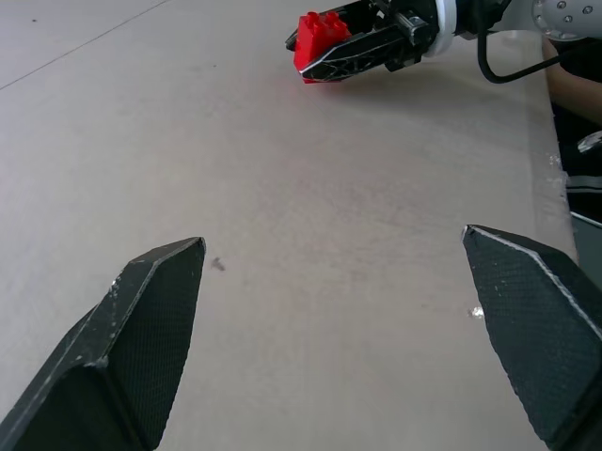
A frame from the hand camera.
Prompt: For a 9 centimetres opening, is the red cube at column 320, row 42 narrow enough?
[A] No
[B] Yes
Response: [B]

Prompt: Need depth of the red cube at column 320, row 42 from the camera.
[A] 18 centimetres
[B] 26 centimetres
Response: [B]

